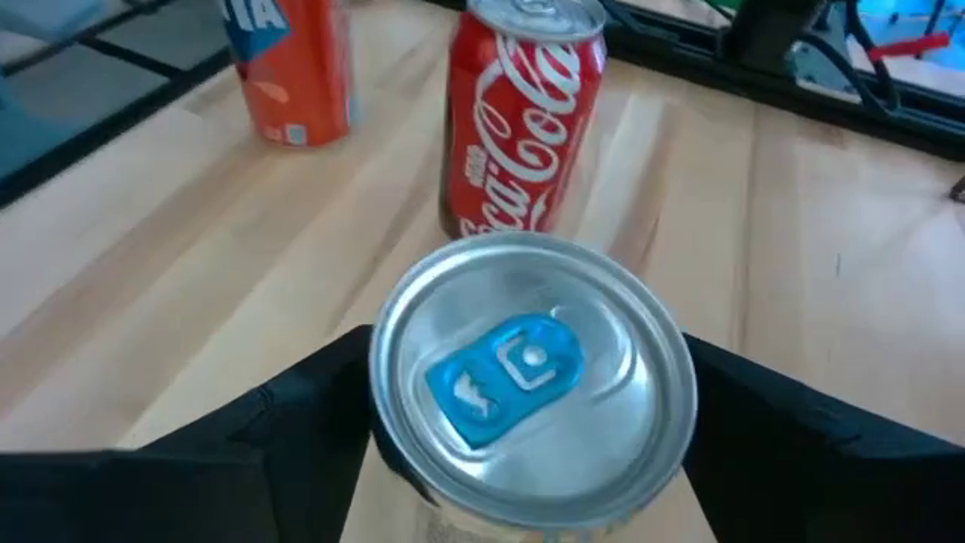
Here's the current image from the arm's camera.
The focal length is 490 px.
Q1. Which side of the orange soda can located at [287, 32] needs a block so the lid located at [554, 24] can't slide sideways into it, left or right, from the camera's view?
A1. right

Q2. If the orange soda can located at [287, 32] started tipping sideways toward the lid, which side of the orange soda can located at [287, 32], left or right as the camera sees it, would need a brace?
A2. right

